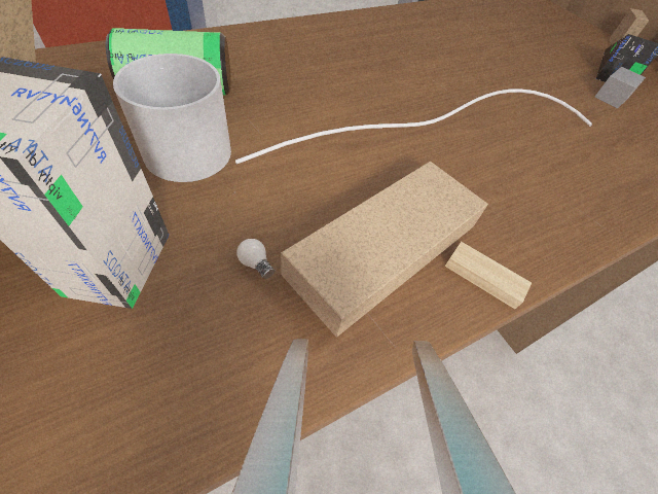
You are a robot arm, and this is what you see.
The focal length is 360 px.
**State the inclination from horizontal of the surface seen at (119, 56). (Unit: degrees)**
52

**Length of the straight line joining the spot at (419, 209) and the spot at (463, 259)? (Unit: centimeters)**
5.9

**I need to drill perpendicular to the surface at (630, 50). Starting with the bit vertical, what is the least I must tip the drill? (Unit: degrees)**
90

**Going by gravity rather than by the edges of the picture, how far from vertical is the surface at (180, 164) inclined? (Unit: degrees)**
0

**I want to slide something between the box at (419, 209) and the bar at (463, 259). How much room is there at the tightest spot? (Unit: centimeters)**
0.6

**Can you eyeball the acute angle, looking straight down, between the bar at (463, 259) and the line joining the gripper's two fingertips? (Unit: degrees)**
35

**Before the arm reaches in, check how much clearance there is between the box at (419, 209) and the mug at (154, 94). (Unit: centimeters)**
13.7

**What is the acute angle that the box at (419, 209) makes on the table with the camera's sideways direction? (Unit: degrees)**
41

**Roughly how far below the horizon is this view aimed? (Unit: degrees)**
54

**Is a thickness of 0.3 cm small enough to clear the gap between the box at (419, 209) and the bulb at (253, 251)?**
Yep.

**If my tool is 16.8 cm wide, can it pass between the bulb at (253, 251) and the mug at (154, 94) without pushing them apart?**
Nope.

